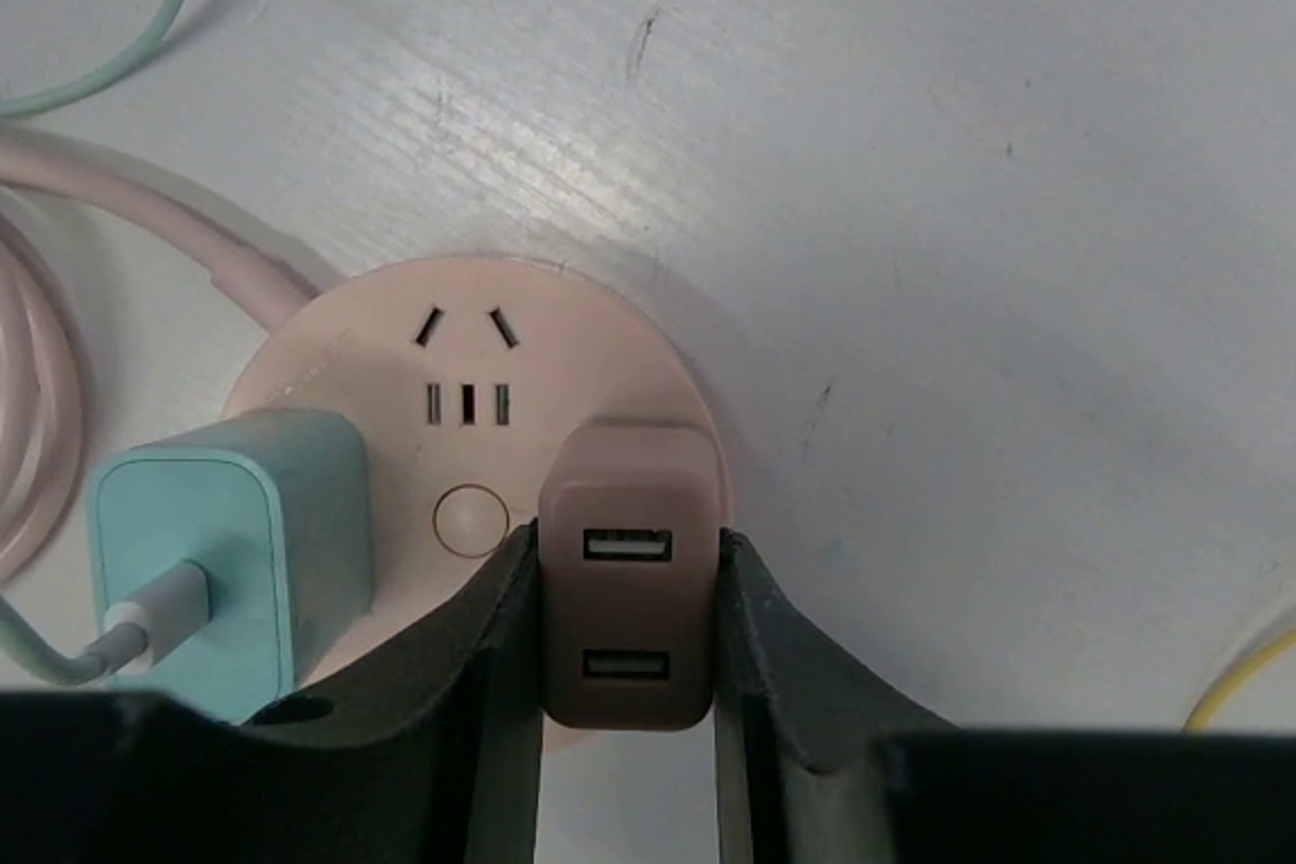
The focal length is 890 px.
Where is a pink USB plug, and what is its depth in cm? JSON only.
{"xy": [627, 602], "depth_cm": 12.4}
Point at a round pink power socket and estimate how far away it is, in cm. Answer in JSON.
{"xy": [487, 351], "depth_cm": 17.6}
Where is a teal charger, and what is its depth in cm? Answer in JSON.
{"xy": [240, 553], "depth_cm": 13.9}
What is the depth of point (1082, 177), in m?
0.190
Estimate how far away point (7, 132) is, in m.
0.178
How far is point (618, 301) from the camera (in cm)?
18.6
